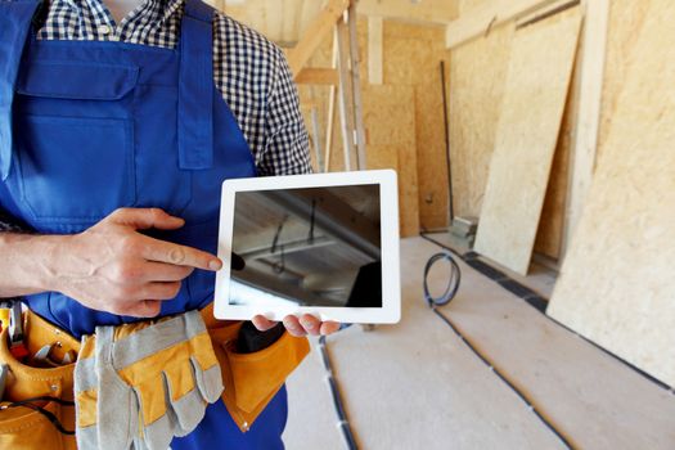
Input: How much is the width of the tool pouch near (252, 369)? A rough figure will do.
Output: Somewhere near 18 centimetres.
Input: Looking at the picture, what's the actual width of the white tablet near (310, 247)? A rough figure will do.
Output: About 24 centimetres.
